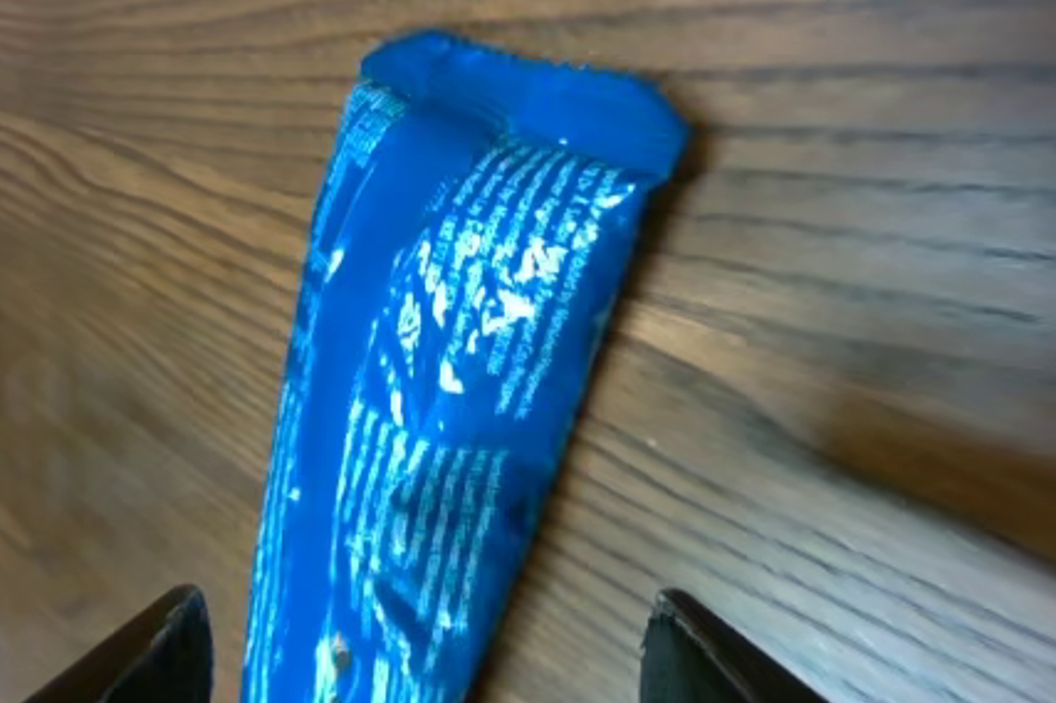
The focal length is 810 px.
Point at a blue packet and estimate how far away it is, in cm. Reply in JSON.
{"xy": [505, 157], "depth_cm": 11.2}
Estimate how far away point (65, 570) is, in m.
0.295
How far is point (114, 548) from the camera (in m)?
0.263
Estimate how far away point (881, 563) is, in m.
0.108
